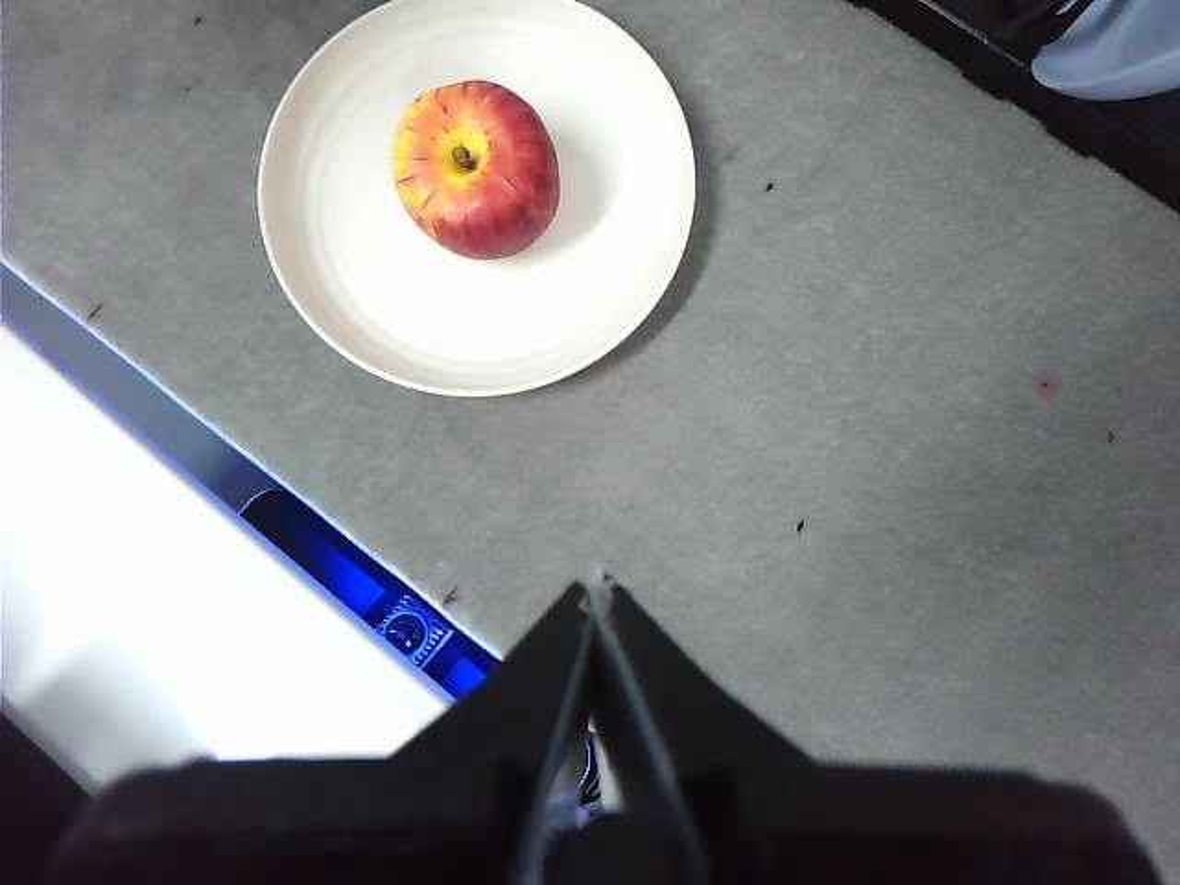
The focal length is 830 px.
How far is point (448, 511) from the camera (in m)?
0.381
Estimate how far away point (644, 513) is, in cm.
38.1
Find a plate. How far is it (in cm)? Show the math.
Position in the image: (436, 321)
Edge pixels: (259, 198), (694, 198)
Size in the image = 694 - 259 = 435 px
True size: about 19.9 cm
Depth = focal length * true size / size in the image = 830 * 19.9 / 435 = 38.0 cm
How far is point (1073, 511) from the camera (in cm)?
37.9
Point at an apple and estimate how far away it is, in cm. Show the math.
Position in the image: (472, 148)
Edge pixels: (398, 188), (554, 153)
Size in the image = sqrt((554 - 398)^2 + (188 - 153)^2) = 160 px
True size: about 6.7 cm
Depth = focal length * true size / size in the image = 830 * 6.7 / 160 = 34.8 cm
